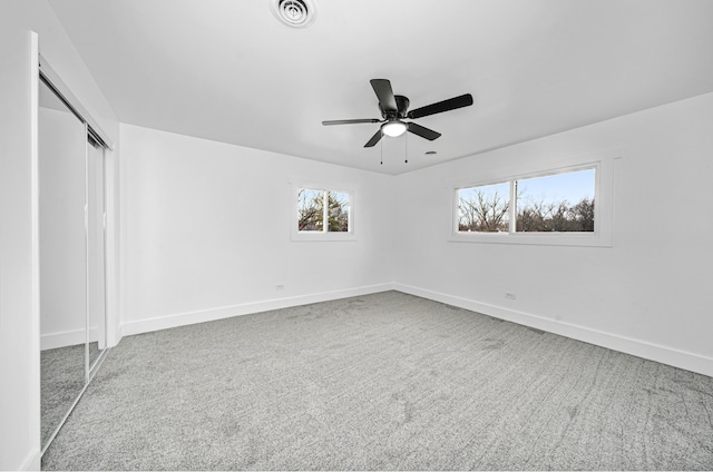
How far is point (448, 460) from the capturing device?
1454mm

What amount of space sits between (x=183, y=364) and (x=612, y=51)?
4.09 m

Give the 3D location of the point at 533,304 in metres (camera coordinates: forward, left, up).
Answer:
(3.54, -2.28, -0.88)

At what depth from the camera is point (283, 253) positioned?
434cm

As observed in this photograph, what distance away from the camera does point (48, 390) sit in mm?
1623

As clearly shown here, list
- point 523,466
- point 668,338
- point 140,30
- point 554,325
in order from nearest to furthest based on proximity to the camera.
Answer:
point 523,466
point 140,30
point 668,338
point 554,325

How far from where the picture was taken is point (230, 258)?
3881mm

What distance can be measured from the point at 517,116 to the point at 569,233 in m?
1.56

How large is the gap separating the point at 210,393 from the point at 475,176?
421 cm

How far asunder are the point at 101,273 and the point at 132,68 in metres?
1.90

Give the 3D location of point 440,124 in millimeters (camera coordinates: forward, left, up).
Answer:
(2990, -916, 1220)

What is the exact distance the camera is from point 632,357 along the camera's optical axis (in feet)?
8.79

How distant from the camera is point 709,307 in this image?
2381 millimetres

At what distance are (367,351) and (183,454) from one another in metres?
1.67

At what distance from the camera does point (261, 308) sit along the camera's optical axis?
13.4 feet

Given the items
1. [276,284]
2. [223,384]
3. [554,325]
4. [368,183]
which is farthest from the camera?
[368,183]

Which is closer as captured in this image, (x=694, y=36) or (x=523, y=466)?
(x=523, y=466)

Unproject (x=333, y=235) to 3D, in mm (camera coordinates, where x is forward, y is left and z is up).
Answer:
(4902, 408, 10)

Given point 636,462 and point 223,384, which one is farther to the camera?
point 223,384

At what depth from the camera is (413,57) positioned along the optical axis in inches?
74.2

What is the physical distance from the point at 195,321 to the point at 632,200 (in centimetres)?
517

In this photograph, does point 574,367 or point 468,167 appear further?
point 468,167

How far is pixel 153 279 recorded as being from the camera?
336 centimetres
